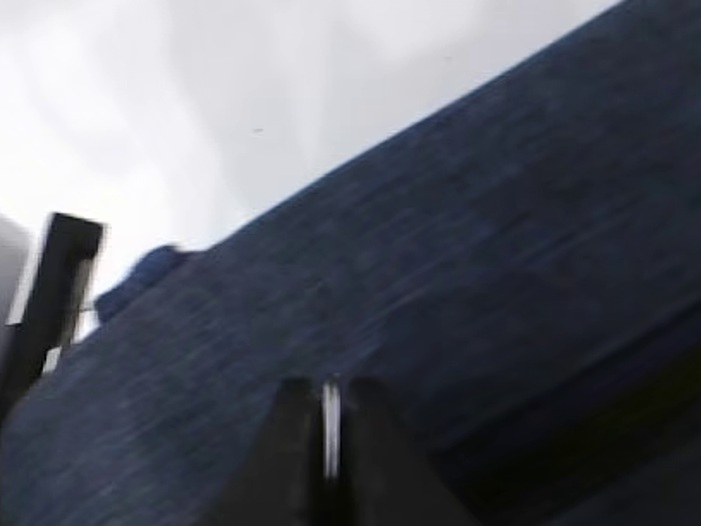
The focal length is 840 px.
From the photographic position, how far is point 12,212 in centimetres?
46.2

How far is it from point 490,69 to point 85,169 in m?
0.221

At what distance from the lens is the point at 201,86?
0.419 m

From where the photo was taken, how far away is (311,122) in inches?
15.27

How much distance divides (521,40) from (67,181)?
0.247 metres

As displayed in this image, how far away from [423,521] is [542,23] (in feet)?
0.986

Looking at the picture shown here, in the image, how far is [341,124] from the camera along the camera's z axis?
1.251ft

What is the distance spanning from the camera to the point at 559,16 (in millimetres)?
344

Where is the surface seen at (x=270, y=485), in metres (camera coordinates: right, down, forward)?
(-0.008, 0.023, 0.088)

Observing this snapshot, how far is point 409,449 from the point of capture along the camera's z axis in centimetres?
9.6

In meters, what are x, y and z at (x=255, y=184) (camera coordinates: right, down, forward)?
(-0.045, -0.037, 0.396)

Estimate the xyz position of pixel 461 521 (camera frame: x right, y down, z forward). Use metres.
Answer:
(0.011, 0.025, 0.082)

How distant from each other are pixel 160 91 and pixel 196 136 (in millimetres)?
36

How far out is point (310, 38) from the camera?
0.395 m

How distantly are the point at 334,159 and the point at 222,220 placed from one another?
64mm

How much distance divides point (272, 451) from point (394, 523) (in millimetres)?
19

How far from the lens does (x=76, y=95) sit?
456 millimetres

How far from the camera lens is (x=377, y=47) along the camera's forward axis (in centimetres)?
37.8
